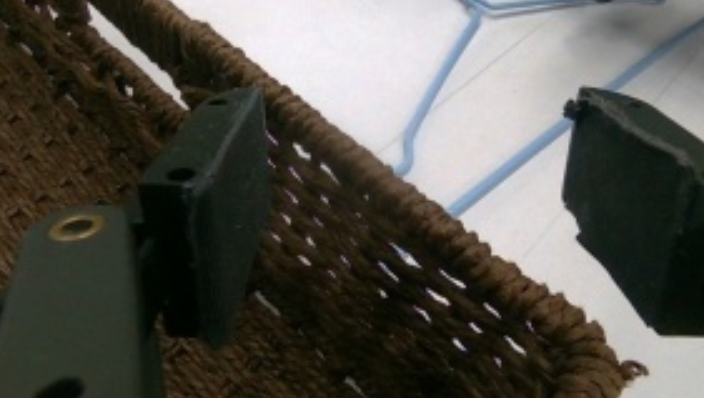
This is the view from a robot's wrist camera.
Please report the distance between the lens and the spot at column 697, row 21. Answer in a sentence. It's 15.3 inches away.
Which object, the spot at column 632, row 349 or the spot at column 367, row 289, has more distance to the camera? Tell me briefly. Looks like the spot at column 632, row 349.
Compute the depth of the spot at column 469, row 266 in camera coordinates. Tell me briefly. About 4.8 inches from the camera.
The spot at column 48, row 36 vs the spot at column 279, row 173: how much deeper into the scene is the first? Tell me briefly. Close to 3.2 inches.
Is the spot at column 617, row 133 at less than 2 inches from the camera? True or false? False
The spot at column 617, row 133 to the spot at column 632, row 349, how far? Answer in a sentence. They're about 7.3 inches apart.
Calculate the distance from the spot at column 697, row 21 to the spot at column 367, row 289. Tell me briefly. Best guess: 14.8 inches.
